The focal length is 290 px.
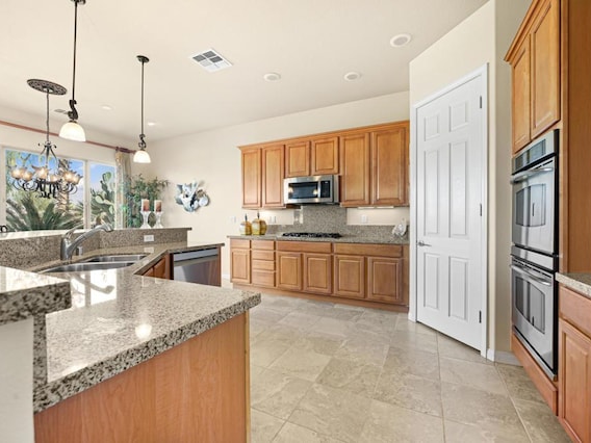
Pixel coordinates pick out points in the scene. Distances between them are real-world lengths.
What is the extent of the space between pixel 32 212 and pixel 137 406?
18.4 feet

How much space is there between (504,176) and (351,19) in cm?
182

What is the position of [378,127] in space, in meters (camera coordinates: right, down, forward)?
(1.07, -1.22, 3.70)

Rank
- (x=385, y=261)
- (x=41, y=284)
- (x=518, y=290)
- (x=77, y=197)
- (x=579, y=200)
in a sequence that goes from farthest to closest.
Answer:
(x=77, y=197)
(x=385, y=261)
(x=518, y=290)
(x=579, y=200)
(x=41, y=284)

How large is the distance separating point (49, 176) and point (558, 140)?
5294mm

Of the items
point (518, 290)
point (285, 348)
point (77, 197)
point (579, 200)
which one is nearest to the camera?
point (579, 200)

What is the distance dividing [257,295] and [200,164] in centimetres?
515

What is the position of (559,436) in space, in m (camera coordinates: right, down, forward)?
(1.39, 1.13, 1.49)

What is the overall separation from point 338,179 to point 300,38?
71.6 inches

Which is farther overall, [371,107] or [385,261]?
[371,107]

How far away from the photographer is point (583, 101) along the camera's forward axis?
1.44 meters

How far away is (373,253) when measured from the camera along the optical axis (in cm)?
352

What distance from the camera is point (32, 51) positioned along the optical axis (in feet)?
9.50

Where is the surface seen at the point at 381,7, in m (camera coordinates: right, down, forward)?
(0.70, -1.74, 2.32)

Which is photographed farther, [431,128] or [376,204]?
[376,204]

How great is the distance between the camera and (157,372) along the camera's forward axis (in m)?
0.71

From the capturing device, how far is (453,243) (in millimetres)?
2601

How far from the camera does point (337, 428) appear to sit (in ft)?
5.15

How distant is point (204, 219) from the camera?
5.65m

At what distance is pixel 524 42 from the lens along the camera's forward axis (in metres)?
1.88

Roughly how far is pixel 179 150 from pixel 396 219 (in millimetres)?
4590

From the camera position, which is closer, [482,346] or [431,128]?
[482,346]

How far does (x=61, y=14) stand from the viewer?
2.38 m
